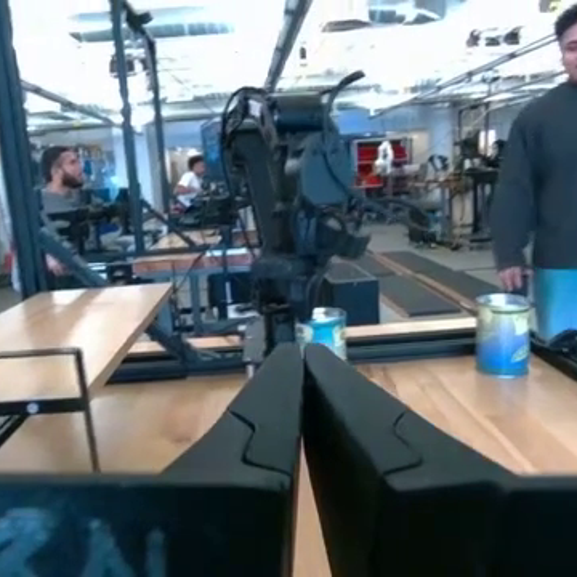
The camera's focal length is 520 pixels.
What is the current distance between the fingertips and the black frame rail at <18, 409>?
~311 millimetres

